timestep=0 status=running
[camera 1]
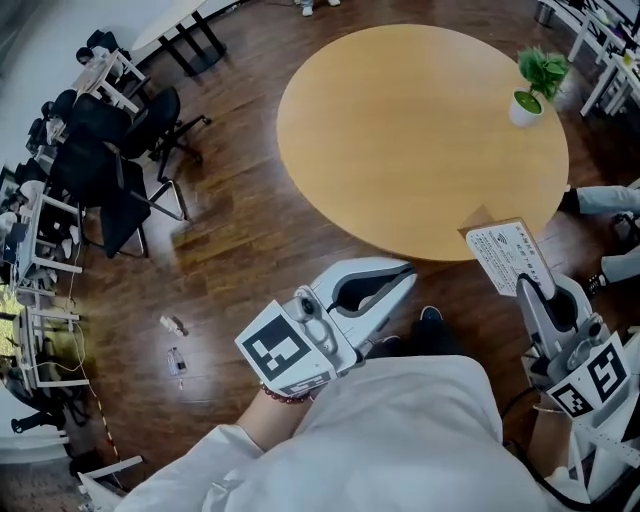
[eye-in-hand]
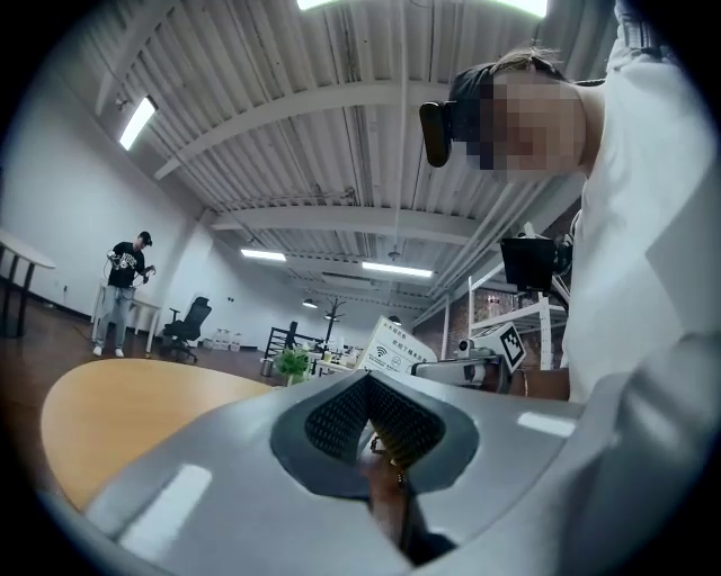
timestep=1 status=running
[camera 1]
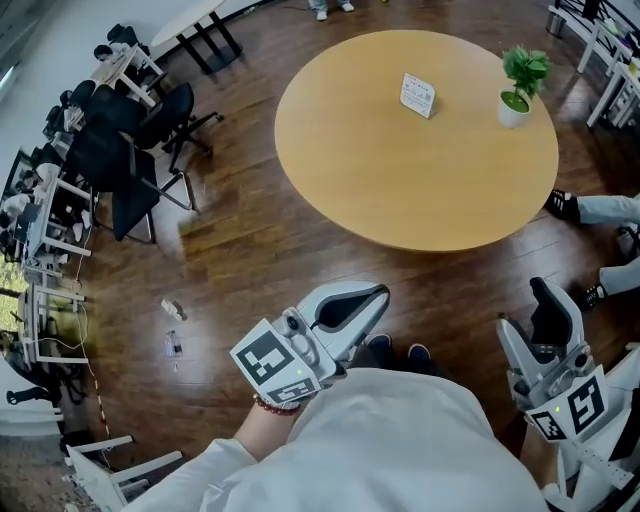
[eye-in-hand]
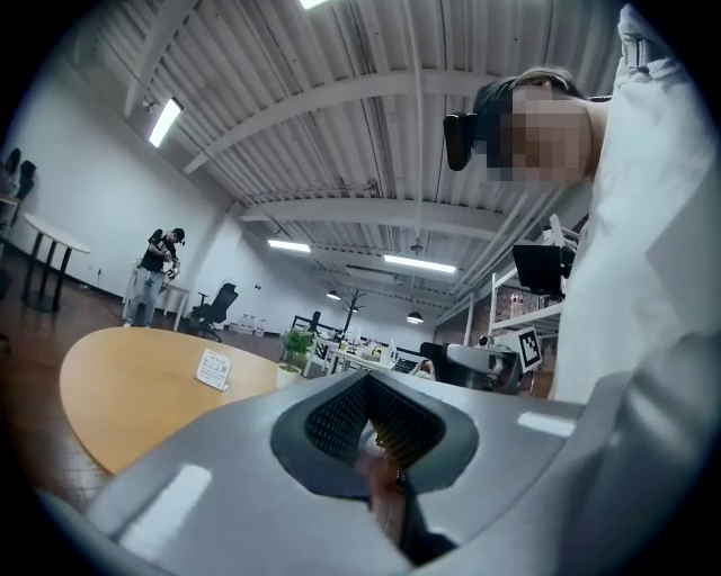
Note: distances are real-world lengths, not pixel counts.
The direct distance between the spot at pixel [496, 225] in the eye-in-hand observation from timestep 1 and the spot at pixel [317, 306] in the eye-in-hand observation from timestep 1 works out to eighteen feet.
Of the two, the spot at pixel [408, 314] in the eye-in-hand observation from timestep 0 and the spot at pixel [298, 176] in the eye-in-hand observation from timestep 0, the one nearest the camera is the spot at pixel [298, 176] in the eye-in-hand observation from timestep 0.
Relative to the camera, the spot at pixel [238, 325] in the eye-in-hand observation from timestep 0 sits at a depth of fourteen feet.
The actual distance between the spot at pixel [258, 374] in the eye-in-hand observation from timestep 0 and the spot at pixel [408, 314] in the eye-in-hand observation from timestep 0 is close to thirteen feet.
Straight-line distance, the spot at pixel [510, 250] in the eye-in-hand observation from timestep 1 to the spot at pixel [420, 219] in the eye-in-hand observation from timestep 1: five feet.
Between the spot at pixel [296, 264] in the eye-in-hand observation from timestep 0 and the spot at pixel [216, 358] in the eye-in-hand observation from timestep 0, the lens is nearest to the spot at pixel [216, 358] in the eye-in-hand observation from timestep 0.
